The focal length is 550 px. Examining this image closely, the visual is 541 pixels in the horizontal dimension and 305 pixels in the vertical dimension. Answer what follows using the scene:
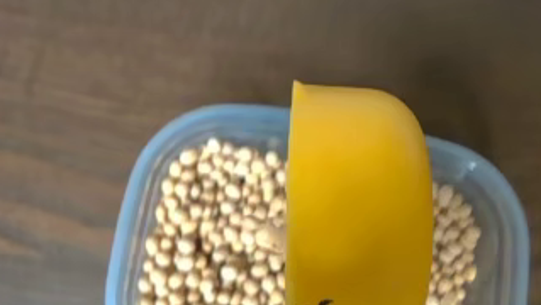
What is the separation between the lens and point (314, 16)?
0.313 m

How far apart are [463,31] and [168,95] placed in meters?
0.169

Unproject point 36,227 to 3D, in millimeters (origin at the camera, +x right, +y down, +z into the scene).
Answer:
(-120, 39, 282)

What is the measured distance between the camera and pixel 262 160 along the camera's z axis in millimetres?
237

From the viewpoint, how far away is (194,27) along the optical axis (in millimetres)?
310

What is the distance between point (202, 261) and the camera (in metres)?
0.224

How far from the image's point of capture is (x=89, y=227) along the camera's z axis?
28.2 centimetres

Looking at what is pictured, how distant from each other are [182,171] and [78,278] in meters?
0.096

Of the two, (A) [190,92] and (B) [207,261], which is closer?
(B) [207,261]

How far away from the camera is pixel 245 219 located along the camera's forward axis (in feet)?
0.767

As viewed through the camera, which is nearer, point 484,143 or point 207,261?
point 207,261

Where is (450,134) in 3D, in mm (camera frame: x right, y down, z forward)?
(98, -9, 297)

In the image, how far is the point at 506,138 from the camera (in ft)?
0.976

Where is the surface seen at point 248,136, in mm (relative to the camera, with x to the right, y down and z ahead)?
(-9, -6, 230)

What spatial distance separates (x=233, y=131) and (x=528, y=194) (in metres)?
0.168

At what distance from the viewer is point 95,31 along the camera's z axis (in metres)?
0.308

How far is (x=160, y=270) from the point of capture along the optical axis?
21.7 cm

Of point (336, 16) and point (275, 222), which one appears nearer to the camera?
point (275, 222)

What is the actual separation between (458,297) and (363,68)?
134mm

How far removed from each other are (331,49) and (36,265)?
19.3 cm
